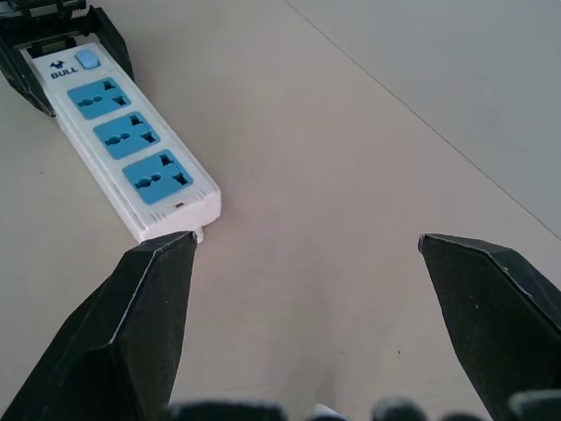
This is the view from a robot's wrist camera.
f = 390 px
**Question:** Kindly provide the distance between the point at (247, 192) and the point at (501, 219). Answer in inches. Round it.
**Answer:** 8 inches

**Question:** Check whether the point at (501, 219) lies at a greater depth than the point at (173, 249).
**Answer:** Yes

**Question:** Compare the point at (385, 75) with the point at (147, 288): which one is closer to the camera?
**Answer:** The point at (147, 288)

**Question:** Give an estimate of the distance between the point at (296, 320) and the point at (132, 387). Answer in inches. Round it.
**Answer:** 8 inches

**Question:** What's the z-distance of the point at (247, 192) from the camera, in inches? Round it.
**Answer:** 12 inches

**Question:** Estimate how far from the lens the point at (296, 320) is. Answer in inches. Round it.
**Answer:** 10 inches

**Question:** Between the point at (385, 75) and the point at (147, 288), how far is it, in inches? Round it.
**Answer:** 15 inches

